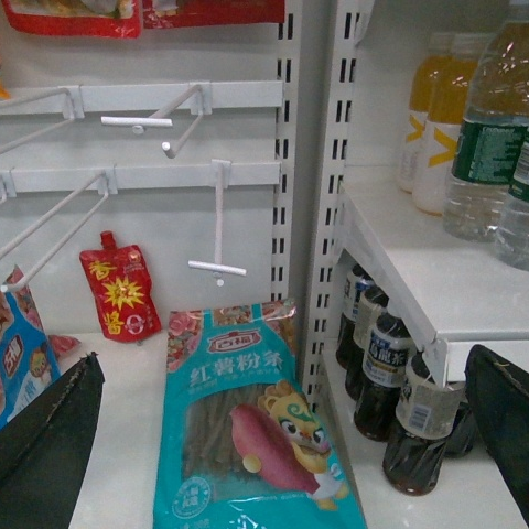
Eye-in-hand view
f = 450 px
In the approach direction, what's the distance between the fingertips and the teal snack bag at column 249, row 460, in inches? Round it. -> That'd be 9 inches.
